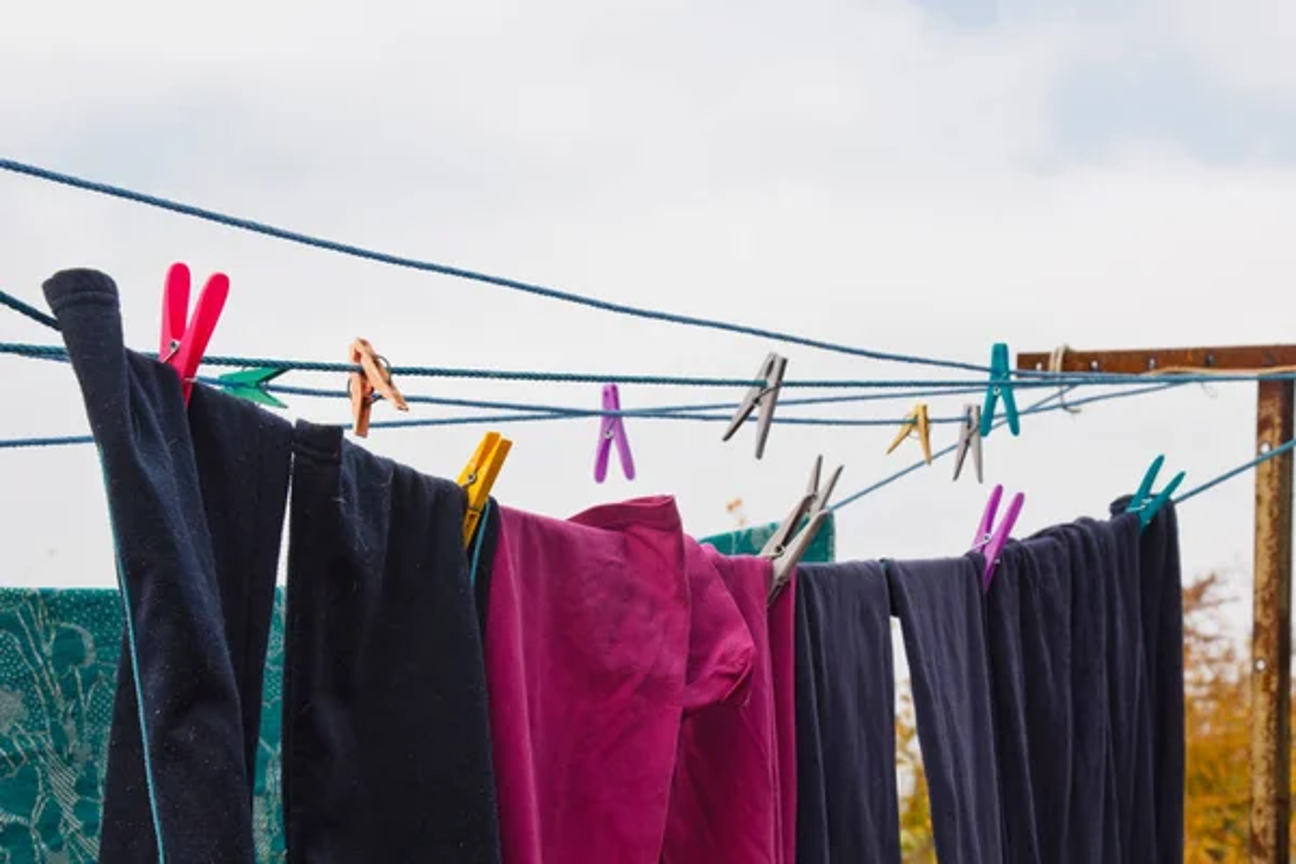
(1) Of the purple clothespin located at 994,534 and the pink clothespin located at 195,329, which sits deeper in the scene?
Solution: The purple clothespin, by depth.
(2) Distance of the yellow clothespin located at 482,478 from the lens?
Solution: 1.3 m or so.
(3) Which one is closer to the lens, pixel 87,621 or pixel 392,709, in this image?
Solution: Pixel 392,709 is nearer the lens.
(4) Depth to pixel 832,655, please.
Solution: It's 1.6 m away.
